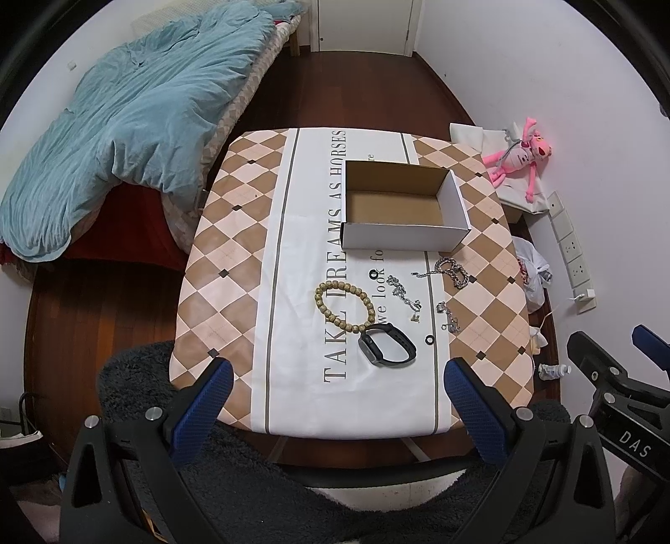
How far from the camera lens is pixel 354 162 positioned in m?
0.357

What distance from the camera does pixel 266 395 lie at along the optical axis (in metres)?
0.303

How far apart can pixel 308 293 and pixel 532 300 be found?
0.788m

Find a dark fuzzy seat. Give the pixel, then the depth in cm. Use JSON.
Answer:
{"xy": [251, 480], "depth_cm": 23.3}

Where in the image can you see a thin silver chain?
(401, 293)

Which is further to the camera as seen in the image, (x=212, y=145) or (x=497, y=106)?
(x=497, y=106)

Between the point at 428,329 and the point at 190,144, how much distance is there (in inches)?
20.57

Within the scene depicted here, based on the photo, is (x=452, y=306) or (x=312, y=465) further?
(x=312, y=465)

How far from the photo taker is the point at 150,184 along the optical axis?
1.198 ft

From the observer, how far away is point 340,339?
332 mm

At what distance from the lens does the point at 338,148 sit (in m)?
0.458

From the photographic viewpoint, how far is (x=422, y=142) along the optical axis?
477 mm

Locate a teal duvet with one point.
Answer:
(133, 126)

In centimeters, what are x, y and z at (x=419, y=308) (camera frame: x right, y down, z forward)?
(11.6, 3.4, 34.8)

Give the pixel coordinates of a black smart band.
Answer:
(388, 346)

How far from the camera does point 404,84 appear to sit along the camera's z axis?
137.1 cm

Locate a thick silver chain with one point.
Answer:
(452, 272)

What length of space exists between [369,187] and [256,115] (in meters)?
1.222

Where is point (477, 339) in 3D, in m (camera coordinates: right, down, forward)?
(0.207, 0.080, 0.333)

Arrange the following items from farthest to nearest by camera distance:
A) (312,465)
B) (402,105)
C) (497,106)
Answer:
(402,105)
(497,106)
(312,465)

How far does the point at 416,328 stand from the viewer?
0.339m

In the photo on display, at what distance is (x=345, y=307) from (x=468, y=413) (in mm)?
270

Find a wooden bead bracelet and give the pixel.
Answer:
(344,308)
